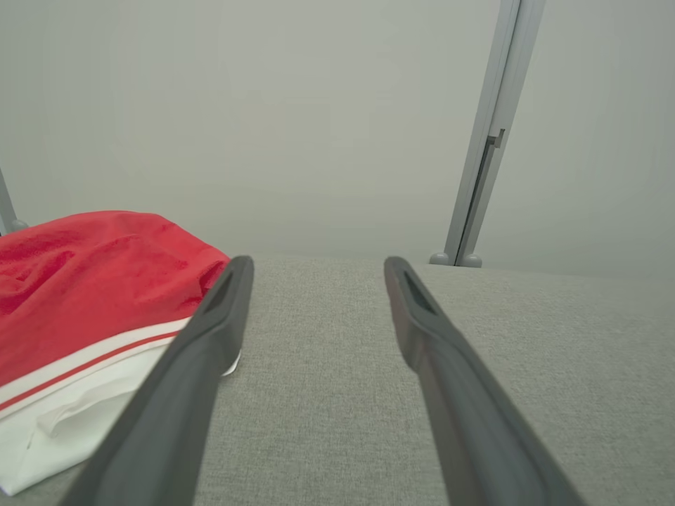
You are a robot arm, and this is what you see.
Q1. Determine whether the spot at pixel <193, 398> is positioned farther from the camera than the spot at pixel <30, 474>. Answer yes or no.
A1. No.

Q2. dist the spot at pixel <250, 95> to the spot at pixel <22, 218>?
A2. 61.9 centimeters.

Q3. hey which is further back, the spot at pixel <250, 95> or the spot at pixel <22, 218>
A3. The spot at pixel <22, 218>.

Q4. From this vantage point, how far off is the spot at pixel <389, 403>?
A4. 24.4 centimeters.

